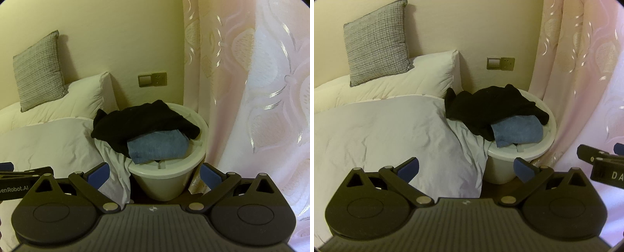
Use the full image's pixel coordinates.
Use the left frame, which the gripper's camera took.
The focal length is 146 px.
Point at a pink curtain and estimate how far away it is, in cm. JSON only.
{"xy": [252, 97], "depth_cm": 25.5}
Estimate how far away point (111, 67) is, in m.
0.744
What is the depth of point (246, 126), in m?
0.302
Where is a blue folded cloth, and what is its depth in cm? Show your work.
Location: (159, 147)
Opposite edges: (128, 151), (189, 141)
Span in the image = sqrt((189 - 128)**2 + (151 - 141)**2) = 62 px
Actual span ~ 25.0 cm
Distance = focal length * actual span / span in the image = 146 * 25.0 / 62 = 58.9 cm
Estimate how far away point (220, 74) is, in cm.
37.8
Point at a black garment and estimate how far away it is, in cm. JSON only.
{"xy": [143, 122], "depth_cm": 61.0}
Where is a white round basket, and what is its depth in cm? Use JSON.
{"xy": [166, 170], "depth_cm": 55.8}
